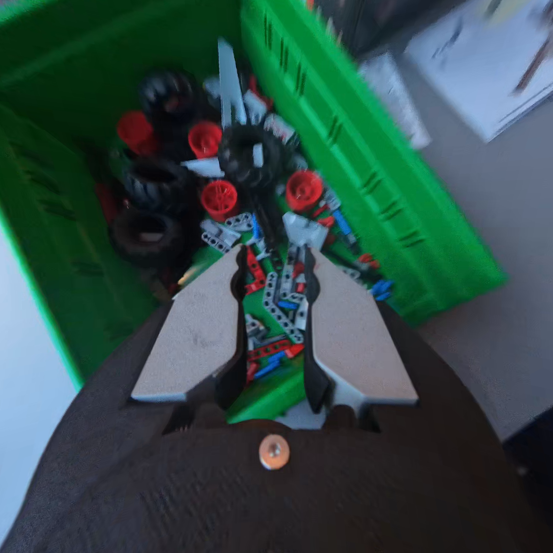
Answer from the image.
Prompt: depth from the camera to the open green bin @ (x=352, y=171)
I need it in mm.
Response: 190

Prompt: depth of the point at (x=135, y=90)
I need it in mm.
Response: 214

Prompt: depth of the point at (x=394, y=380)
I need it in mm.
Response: 67

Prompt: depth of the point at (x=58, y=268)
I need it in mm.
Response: 148

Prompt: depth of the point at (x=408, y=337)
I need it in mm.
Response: 79

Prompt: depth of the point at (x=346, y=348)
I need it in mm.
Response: 76

